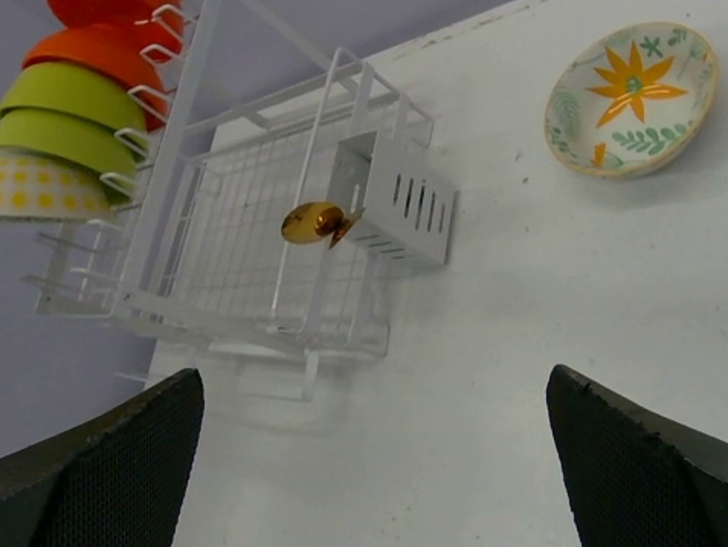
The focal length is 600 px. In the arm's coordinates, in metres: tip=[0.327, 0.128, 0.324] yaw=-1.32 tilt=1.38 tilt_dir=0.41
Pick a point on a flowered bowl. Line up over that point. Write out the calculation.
Flowered bowl: pixel (632, 100)
Going straight down, the gripper lands at: (717, 490)
Gap right in the picture ≈ 0.009 m, after correcting for the viewing angle (in raw pixels, the point is left of the landing spot)
Gap up in the picture ≈ 0.291 m
Picture right, in the arm's axes = (cos(yaw), sin(yaw)) = (cos(-1.32), sin(-1.32)) = (0.248, -0.969)
Picture up, in the arm's axes = (-sin(yaw), cos(yaw)) = (0.969, 0.248)
Move = gap right × picture right + gap up × picture up = 0.009 × (0.248, -0.969) + 0.291 × (0.969, 0.248) = (0.284, 0.063) m
New position = tip + move = (0.327, 0.128) + (0.284, 0.063) = (0.611, 0.191) m
Length of the move = √(0.284² + 0.063²) = 0.291 m
Lined up before the move (within 0.02 m)? 0.291 ≥ 0.02, so no
